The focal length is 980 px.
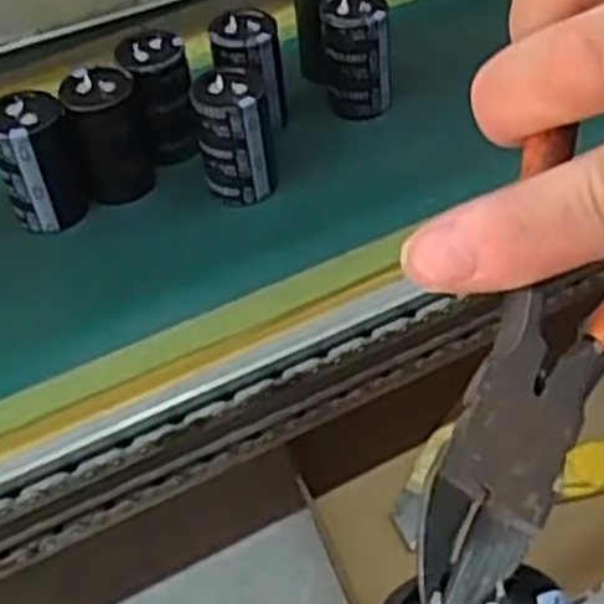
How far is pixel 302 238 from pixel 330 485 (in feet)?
0.39

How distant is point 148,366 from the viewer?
0.35 metres

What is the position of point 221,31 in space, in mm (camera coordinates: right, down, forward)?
(-34, -115, 410)

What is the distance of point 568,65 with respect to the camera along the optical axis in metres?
0.17

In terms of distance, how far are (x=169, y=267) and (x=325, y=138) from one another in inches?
3.93

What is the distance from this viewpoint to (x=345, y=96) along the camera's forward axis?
1.433ft

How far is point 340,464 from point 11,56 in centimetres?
24.4

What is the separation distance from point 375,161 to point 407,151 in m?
0.02

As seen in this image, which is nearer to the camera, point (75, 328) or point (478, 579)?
point (478, 579)

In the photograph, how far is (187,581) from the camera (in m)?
0.43

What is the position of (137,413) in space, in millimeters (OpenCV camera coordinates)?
(-56, 37, 354)

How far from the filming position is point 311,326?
14.49 inches

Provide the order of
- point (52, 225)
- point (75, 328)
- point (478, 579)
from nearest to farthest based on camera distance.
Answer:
point (478, 579) < point (75, 328) < point (52, 225)

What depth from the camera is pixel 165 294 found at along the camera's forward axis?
1.238 feet

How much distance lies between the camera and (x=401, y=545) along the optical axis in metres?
0.43

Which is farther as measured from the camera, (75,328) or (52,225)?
(52,225)

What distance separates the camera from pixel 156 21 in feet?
1.55

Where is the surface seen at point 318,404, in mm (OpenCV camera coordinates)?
(7, 39, 390)

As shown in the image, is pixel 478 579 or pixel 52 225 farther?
pixel 52 225

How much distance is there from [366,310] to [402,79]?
145mm

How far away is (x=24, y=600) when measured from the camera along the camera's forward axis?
0.43m

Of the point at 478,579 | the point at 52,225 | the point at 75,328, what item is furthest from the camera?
the point at 52,225

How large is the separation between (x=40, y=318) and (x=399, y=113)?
0.18 metres
